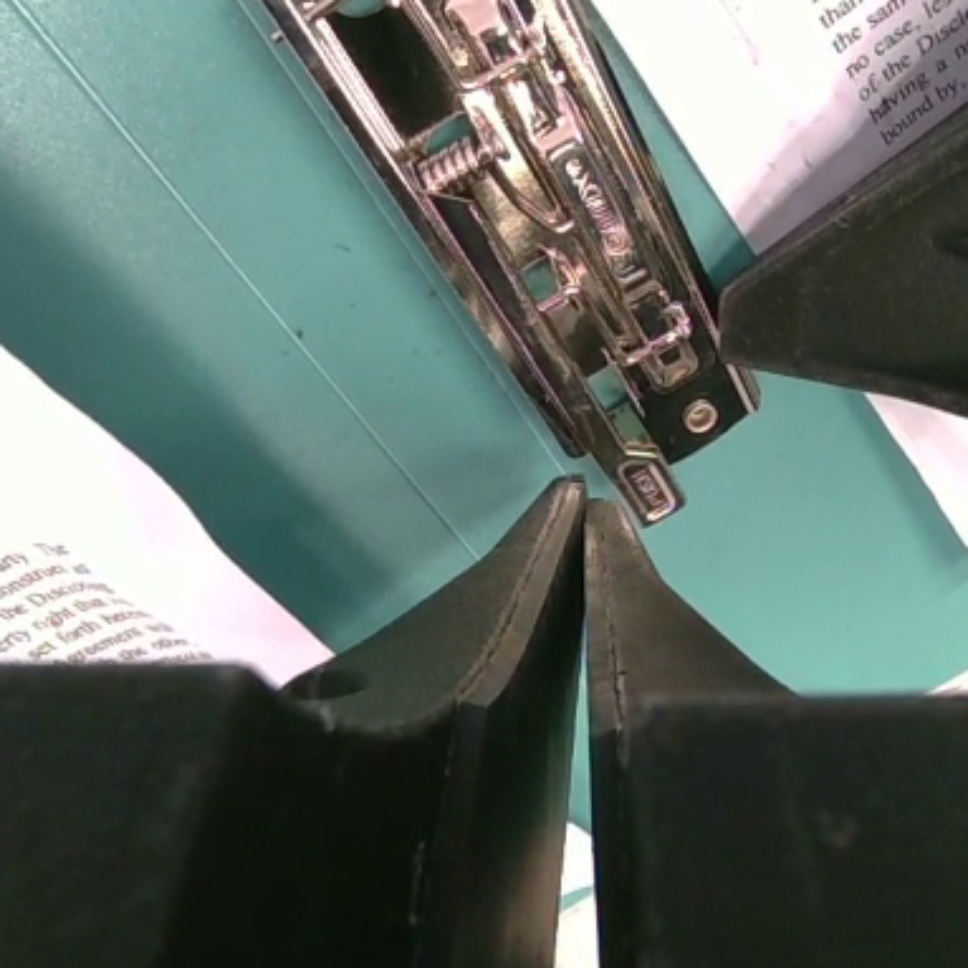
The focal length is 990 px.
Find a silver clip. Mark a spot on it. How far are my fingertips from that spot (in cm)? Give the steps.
Where the fingertips would meet: at (570, 518), depth ≈ 14.9 cm
Silver clip: at (519, 218), depth ≈ 14.0 cm
Forward = object depth - fingertip depth = 14.0 - 14.9 = -0.9 cm
Right of the fingertips ≈ -0.7 cm
Down from the fingertips ≈ -4.3 cm
Total distance = √(forward² + right² + down²) = √((-0.9)² + (-0.7)² + (-4.3)²) = 4.4 cm
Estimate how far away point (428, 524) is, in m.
0.163
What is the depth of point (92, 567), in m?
0.144
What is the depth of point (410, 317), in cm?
14.3
